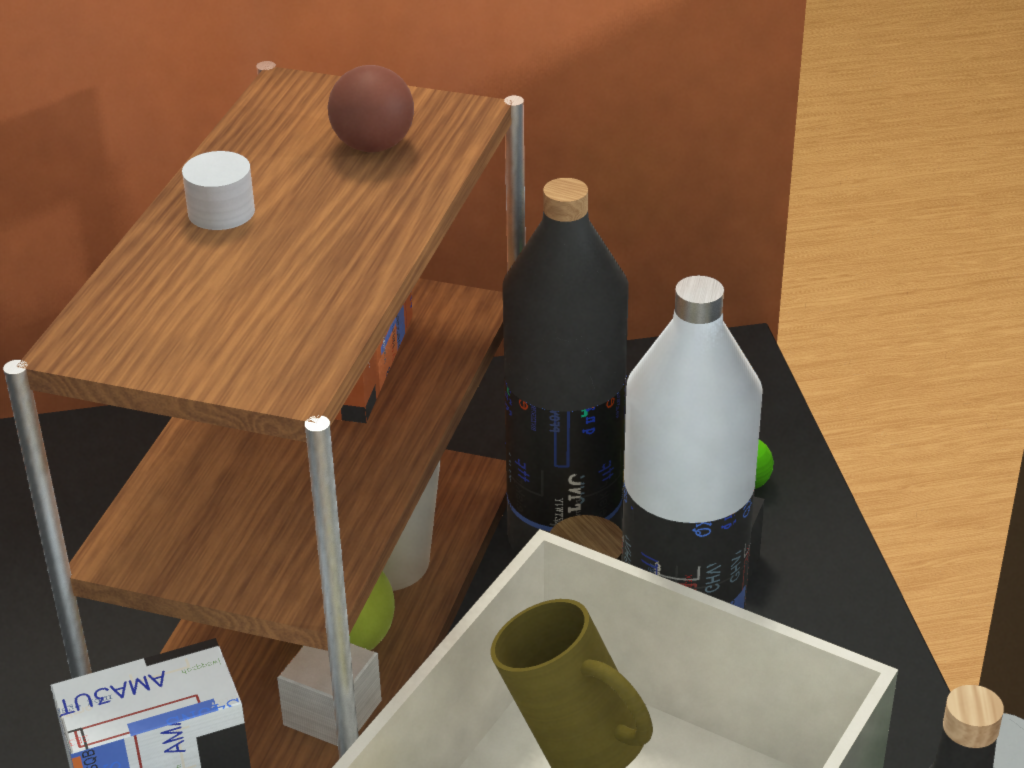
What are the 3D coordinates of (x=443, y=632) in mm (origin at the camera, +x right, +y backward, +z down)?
(-49, -1408, 179)

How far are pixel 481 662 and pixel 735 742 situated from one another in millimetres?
186

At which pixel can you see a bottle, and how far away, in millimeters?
(692, 450), 1242 millimeters

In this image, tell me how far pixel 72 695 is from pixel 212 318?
23.4 cm

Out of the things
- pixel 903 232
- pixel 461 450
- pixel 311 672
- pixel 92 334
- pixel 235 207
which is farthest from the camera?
pixel 903 232

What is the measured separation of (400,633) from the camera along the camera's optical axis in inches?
55.07

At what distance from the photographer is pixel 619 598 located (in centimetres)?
131.2

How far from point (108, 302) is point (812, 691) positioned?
1.672 feet

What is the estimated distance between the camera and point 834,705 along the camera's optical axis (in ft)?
4.12

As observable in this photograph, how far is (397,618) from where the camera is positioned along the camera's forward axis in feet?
4.63

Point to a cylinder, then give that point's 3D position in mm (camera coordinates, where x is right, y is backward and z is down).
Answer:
(218,190), at (-181, -1205, -119)

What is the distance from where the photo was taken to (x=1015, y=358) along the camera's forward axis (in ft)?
10.30

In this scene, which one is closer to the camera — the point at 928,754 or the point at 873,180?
the point at 928,754

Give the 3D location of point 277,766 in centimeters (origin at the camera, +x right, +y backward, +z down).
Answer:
(-15.7, -130.2, 25.5)

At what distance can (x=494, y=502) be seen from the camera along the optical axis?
150.9 cm

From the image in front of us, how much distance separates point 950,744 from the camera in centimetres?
105.5

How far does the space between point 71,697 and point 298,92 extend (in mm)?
458

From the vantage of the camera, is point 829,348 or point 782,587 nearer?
point 782,587

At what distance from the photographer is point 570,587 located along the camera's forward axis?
1.33 meters
